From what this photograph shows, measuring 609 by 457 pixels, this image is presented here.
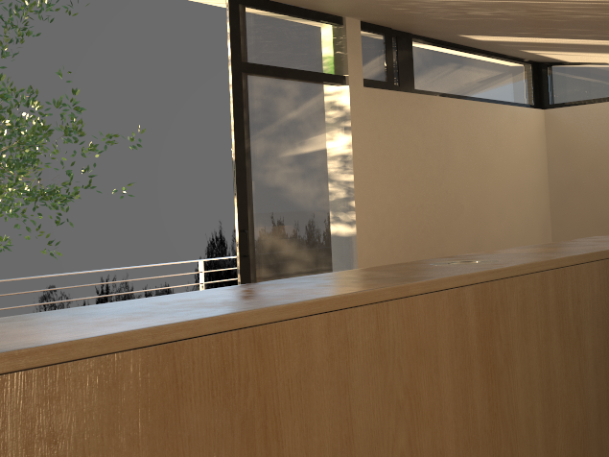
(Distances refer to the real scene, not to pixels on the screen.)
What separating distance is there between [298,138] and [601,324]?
3.97 metres

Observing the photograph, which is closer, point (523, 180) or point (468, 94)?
point (468, 94)

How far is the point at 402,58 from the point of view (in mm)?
6575

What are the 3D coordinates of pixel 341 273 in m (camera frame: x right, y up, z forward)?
(0.07, -0.08, 1.63)

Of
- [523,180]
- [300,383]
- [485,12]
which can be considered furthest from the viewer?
[523,180]

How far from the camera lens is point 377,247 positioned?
6.19 meters

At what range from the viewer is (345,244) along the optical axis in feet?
19.7

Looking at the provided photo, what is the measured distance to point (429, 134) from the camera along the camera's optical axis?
22.0 feet

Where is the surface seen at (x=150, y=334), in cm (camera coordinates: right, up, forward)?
(-17, -12, 98)

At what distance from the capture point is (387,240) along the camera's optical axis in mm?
6289

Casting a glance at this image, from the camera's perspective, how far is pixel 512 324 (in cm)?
156

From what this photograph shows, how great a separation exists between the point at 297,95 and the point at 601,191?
3.60 m

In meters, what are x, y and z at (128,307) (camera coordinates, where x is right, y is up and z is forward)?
(-0.24, -0.11, 1.21)

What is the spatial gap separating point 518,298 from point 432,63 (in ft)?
18.4

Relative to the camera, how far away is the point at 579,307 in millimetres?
1769

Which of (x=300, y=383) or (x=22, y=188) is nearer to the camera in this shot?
(x=300, y=383)

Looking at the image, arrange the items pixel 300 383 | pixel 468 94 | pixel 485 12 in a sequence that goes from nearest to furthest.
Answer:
1. pixel 300 383
2. pixel 485 12
3. pixel 468 94

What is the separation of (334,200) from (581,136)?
3.23 meters

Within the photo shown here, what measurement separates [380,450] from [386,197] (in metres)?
5.08

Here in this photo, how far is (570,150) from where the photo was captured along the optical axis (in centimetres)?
799

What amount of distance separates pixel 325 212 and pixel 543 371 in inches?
167

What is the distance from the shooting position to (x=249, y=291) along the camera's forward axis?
135cm

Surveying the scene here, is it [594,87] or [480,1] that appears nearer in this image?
[480,1]
